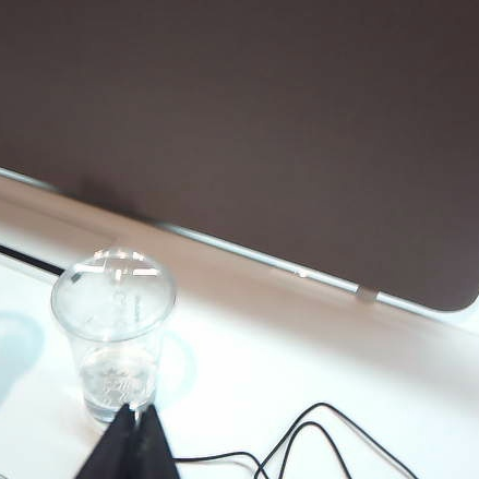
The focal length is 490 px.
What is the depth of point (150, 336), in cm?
37.1
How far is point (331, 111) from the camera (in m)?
0.464
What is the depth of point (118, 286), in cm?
38.8
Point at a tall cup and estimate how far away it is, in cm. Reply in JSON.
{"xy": [112, 322], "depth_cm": 36.2}
